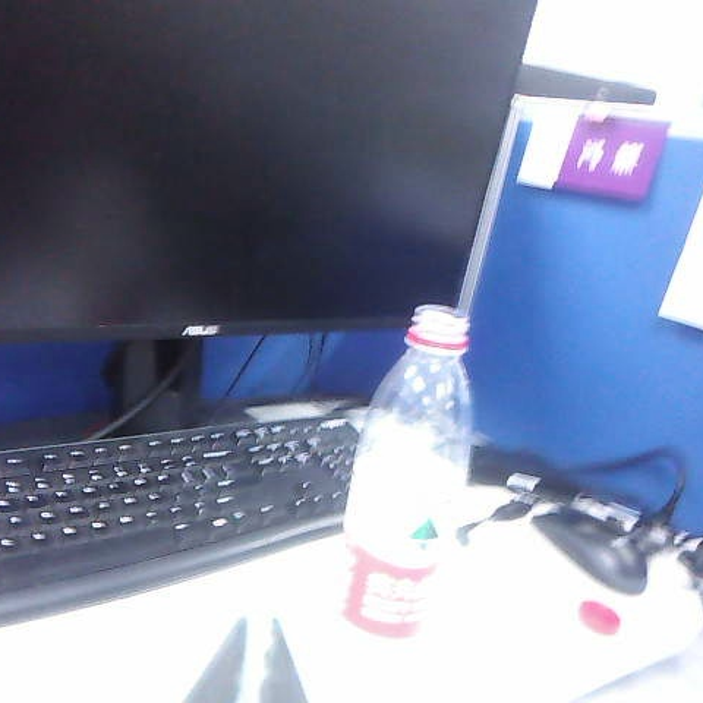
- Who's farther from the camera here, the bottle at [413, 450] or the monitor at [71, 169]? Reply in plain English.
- Comparing the monitor at [71, 169] and the bottle at [413, 450], the more distant object is the monitor.
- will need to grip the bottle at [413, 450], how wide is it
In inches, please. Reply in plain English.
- The width across the bottle at [413, 450] works out to 2.4in.
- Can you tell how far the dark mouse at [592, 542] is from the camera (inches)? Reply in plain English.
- The estimated depth of the dark mouse at [592, 542] from the camera is 21.6in.
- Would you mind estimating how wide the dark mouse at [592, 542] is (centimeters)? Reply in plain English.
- The span of the dark mouse at [592, 542] from edge to edge is 4.3cm.
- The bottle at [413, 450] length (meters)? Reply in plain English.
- The length of the bottle at [413, 450] is about 0.191m.
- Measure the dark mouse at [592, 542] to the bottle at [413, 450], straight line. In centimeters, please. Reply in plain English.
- The direct distance between the dark mouse at [592, 542] and the bottle at [413, 450] works out to 28.0cm.
